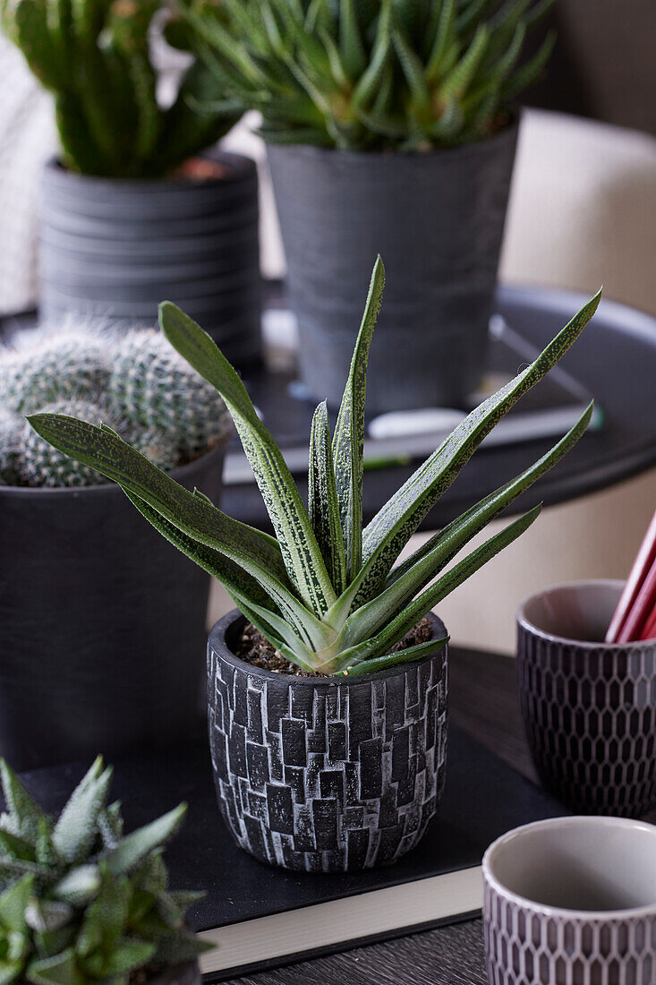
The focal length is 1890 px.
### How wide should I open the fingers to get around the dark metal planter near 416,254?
147 millimeters.

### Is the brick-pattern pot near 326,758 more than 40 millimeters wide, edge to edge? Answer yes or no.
Yes.

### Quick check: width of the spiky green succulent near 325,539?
182 millimeters.

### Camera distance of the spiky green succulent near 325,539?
701 millimeters.

